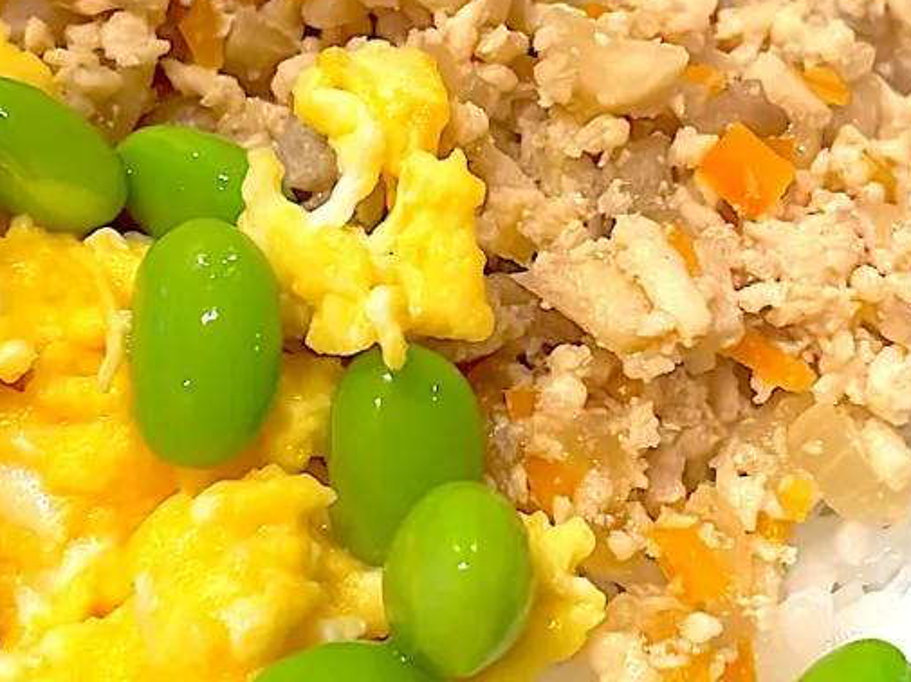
Q: Between pixel (x=114, y=601) and the yellow scrambled egg piece located at (x=410, y=226), how far is it, in m?
A: 0.03m
Q: Please report the distance between the lens and the yellow scrambled egg piece located at (x=410, y=226). (in m)
A: 0.19m
Q: Please report the distance between the lens and pixel (x=897, y=475). (in m)
A: 0.20m
Q: Range to pixel (x=572, y=230), in m?
A: 0.20m
Q: What's the distance between pixel (x=211, y=437) and pixel (x=897, y=475), in m?
A: 0.04m
Q: If I'm looking through this camera, how far away is pixel (x=114, y=601), in m?
A: 0.19m
Q: What's the depth of pixel (x=211, y=437) in this frame, in m?
A: 0.18m
